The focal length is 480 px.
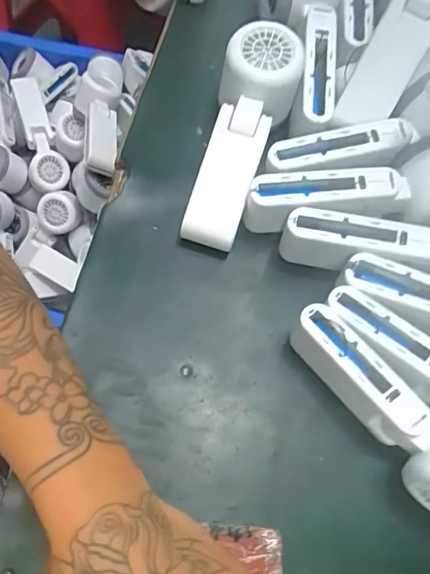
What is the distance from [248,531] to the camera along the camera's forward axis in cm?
25.1

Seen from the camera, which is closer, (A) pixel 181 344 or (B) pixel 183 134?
(A) pixel 181 344

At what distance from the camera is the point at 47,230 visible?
0.723m

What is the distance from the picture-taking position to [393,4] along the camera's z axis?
379mm

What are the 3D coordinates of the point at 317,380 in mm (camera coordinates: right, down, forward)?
(71, 67, 336)

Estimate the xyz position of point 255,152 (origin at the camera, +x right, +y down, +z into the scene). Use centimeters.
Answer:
(2.7, -9.2, 37.1)

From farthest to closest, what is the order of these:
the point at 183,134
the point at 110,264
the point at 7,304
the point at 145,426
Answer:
the point at 183,134, the point at 110,264, the point at 145,426, the point at 7,304

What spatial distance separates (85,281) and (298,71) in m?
0.213

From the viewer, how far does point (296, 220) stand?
1.116ft

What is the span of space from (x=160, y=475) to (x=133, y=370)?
2.99 inches

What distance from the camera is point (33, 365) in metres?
0.245

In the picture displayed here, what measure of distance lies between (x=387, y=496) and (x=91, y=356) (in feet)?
0.731

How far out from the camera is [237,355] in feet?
1.110

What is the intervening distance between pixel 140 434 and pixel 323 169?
0.219 m

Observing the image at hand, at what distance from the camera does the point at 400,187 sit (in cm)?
35.9

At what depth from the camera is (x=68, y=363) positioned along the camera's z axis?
0.839 ft

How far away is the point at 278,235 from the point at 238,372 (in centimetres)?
10.9

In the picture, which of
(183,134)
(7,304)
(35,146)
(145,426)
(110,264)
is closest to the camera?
(7,304)

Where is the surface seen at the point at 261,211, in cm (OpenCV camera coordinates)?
(3.1, -4.9, 35.2)

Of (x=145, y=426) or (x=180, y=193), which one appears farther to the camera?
(x=180, y=193)

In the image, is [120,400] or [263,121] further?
[263,121]

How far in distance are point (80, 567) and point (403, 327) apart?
0.787 ft

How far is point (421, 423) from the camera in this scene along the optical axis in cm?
28.6
